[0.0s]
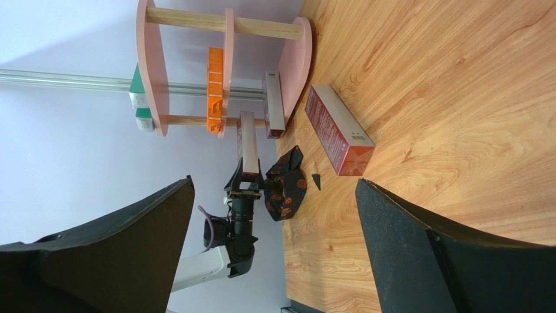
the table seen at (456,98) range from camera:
259 millimeters.
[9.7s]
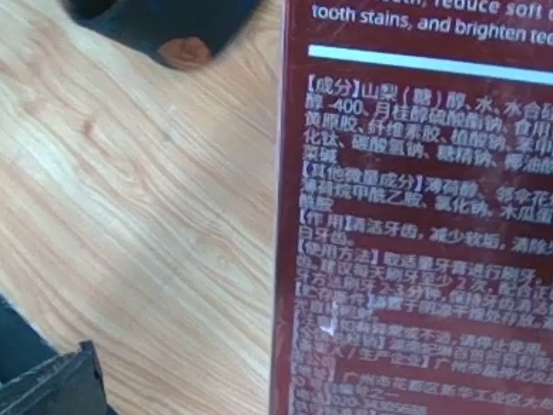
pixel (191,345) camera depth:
395 millimeters.
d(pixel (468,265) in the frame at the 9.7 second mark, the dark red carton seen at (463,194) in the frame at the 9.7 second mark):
11 millimeters.
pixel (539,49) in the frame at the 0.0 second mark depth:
195 millimeters.
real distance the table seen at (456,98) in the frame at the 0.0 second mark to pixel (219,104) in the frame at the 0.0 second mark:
476 millimeters.
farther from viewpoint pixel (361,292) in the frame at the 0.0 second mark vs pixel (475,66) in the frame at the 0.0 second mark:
Pixel (361,292) in the frame at the 0.0 second mark.
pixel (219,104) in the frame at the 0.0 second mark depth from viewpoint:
630 millimeters.
